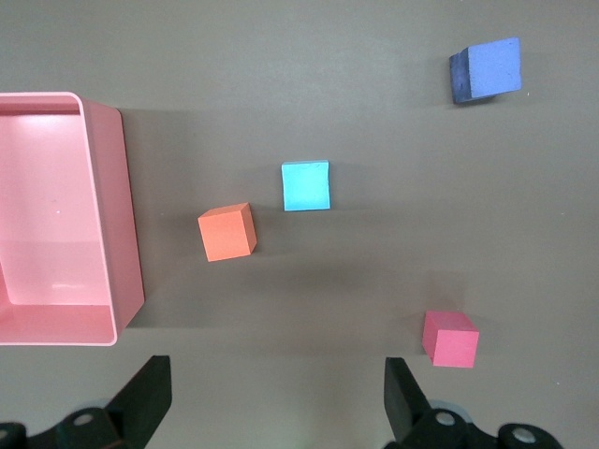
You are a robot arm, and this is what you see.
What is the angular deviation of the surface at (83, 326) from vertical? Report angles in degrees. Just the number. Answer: 1
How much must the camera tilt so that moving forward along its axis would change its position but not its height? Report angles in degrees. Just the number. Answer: 76
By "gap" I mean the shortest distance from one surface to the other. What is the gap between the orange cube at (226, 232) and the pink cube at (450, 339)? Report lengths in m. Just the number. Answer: 0.276
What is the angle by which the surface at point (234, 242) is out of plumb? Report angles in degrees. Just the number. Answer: 88
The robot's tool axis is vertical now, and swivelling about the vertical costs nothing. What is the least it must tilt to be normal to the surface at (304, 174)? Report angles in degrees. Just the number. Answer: 2
